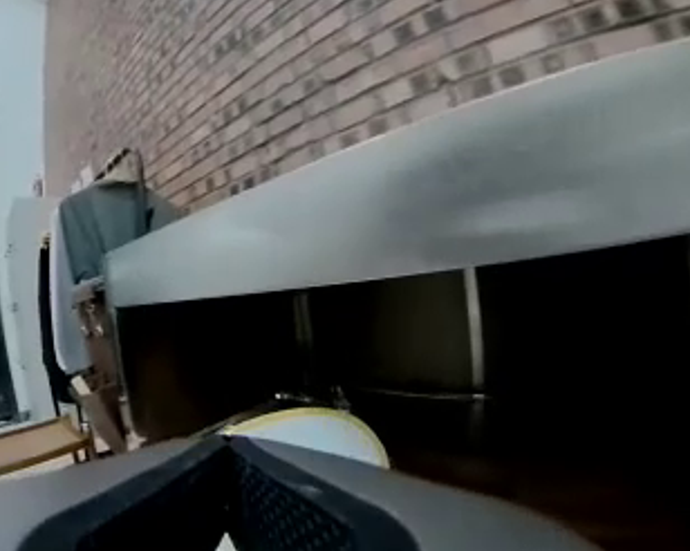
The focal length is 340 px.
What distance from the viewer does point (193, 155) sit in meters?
1.05

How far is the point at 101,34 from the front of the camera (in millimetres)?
1407

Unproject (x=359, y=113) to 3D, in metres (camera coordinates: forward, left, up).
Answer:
(0.741, -0.046, 0.363)

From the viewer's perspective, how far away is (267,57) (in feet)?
2.77

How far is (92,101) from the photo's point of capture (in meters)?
1.52

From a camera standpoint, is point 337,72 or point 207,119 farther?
point 207,119

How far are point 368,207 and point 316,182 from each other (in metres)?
0.04

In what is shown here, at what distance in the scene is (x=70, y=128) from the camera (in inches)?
70.41

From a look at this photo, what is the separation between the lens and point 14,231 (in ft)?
5.18

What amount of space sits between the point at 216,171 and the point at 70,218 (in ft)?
1.57

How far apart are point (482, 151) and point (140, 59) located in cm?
169.6

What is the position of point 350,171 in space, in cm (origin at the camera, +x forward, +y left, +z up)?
(20.0, -0.5, 6.1)

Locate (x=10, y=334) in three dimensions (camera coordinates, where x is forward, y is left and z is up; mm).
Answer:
(1972, 2819, -560)

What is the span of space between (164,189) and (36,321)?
5.003ft

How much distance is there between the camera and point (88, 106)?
1.56m

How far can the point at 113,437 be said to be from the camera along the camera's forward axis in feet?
1.43

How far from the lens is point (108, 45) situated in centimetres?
136.4

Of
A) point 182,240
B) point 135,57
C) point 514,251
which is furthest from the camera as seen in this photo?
point 135,57

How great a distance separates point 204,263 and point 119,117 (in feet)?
5.34

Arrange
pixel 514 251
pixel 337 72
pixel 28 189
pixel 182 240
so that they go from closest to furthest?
pixel 514 251 → pixel 182 240 → pixel 337 72 → pixel 28 189

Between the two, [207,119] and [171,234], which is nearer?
[171,234]

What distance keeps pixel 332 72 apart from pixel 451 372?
0.70 metres

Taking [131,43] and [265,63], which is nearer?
[265,63]
